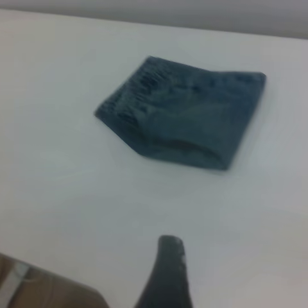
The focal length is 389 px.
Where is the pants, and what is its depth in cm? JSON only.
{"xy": [185, 123], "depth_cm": 63.1}
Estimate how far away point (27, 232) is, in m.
0.638
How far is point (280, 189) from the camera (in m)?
0.585
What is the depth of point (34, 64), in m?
0.907
